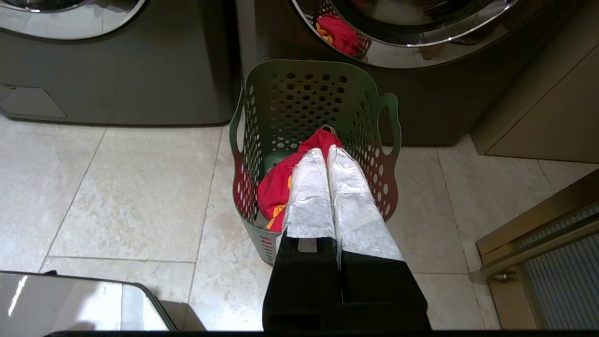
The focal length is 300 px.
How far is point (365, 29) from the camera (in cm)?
64.3
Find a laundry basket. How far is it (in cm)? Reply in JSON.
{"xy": [302, 95], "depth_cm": 76.1}
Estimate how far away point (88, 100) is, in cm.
82.7
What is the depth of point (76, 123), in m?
0.923
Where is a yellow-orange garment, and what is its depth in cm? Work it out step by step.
Pixel: (321, 31)
Edge pixels: (316, 24), (332, 42)
Size in pixels = √((332 − 316)² + (42 − 24)²) = 24 px
Real size ≈ 5.4 cm
Distance from the camera = focal length × real size ÷ size in pixels = 300 × 5.4 ÷ 24 = 67.5 cm
